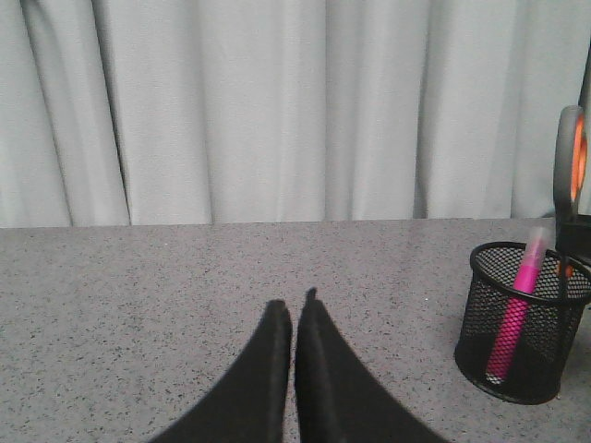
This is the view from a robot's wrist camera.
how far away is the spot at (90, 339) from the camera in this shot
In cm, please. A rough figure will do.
Approximately 40 cm.
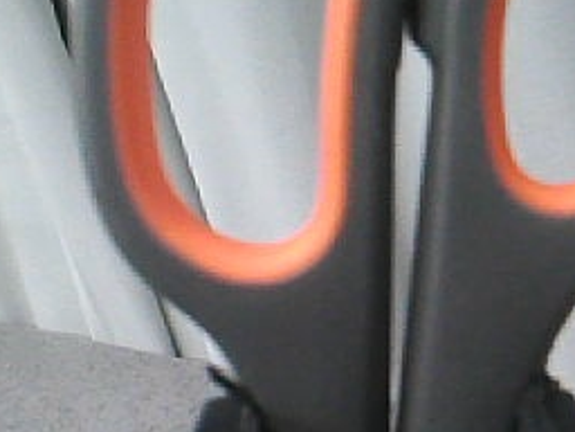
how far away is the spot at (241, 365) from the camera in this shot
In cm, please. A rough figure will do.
Approximately 11 cm.
